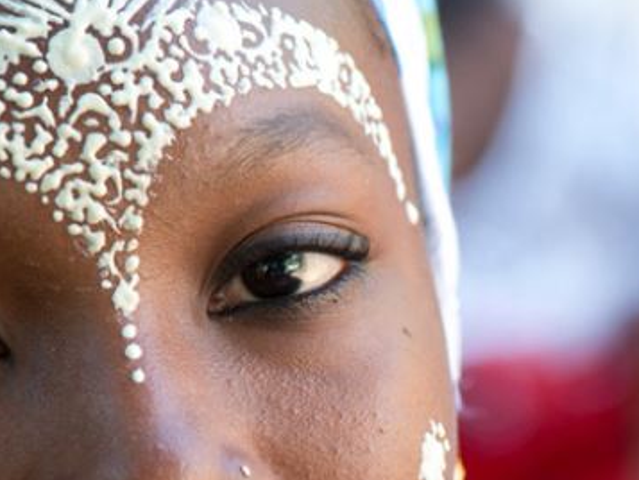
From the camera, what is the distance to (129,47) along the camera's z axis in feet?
5.38

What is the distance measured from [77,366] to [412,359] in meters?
0.27

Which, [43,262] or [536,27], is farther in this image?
[536,27]

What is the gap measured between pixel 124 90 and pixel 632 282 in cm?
194

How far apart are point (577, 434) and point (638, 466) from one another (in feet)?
0.55

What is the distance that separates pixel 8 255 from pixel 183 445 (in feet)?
0.59

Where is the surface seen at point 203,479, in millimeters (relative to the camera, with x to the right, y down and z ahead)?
(-77, 159, 1546)

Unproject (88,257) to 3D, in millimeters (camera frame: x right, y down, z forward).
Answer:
(-159, 12, 1606)

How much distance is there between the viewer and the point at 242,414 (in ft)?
5.27

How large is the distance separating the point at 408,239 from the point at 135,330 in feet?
0.91

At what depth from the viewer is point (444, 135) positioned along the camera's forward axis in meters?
2.02

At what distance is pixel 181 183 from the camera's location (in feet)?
5.31

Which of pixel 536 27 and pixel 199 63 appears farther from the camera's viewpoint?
pixel 536 27

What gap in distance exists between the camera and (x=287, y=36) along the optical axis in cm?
170

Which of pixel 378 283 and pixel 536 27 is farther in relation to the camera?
pixel 536 27

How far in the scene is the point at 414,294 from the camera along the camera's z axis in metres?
1.75

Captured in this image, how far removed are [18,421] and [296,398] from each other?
0.20 m

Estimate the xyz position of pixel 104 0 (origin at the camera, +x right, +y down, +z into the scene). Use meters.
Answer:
(-0.15, -0.17, 1.65)

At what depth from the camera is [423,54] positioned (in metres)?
1.91

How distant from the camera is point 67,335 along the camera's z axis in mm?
1597

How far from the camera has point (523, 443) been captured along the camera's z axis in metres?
3.28
